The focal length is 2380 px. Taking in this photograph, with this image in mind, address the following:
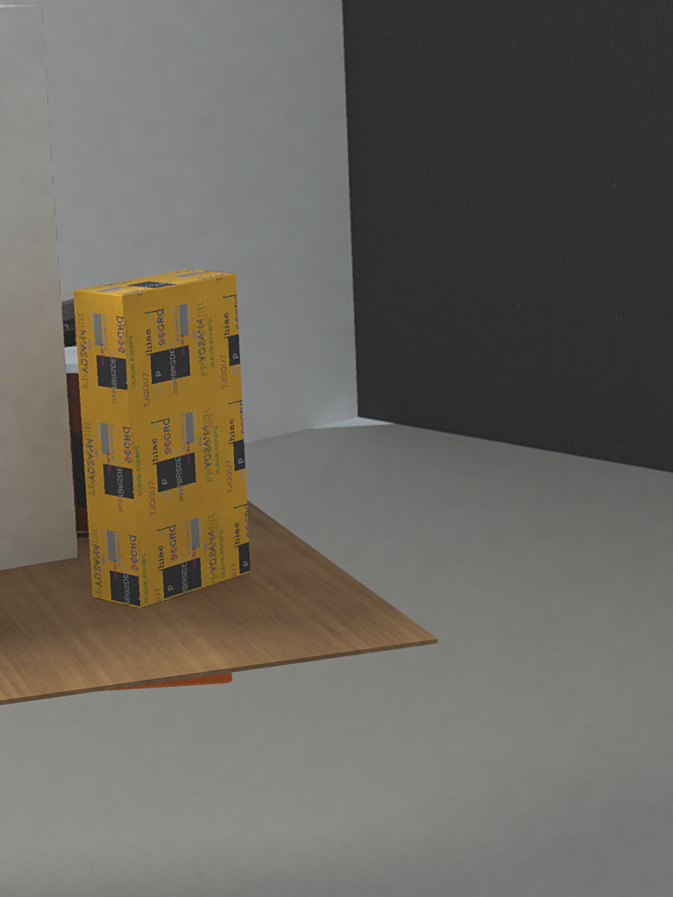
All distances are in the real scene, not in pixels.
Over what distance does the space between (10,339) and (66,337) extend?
271 millimetres

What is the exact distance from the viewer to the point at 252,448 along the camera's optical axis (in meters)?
5.920

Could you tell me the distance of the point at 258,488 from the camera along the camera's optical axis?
550.3 cm

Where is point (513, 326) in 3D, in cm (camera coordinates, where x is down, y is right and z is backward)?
(-29.7, 42.9, -578.0)

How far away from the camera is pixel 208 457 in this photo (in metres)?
1.347

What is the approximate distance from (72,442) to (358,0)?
15.252 ft

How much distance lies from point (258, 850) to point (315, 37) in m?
3.073

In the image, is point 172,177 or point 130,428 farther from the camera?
point 172,177

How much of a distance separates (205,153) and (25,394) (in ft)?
14.534

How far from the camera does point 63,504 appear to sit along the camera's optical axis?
1.426m

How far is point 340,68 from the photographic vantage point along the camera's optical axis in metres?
6.044

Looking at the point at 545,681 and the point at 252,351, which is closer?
the point at 545,681

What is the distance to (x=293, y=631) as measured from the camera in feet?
4.161

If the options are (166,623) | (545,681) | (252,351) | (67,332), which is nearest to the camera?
(166,623)

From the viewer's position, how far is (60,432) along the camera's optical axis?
1.417 metres

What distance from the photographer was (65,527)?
1.429 m

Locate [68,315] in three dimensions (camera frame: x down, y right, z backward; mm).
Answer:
(-93, -188, -1667)
